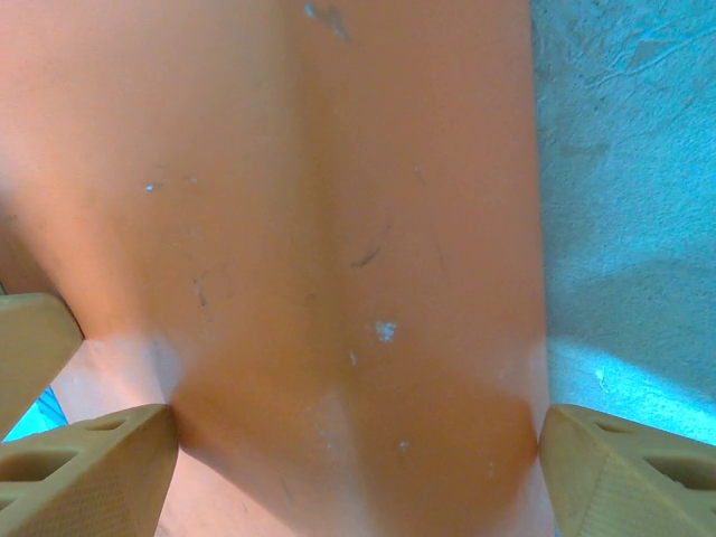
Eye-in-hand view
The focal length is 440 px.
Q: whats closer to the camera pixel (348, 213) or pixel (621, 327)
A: Pixel (348, 213)
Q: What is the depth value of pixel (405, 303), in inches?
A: 2.5 in
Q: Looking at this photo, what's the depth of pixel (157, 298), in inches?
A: 3.2 in
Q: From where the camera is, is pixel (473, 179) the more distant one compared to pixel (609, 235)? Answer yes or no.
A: No
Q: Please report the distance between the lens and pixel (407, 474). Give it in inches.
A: 2.8 in
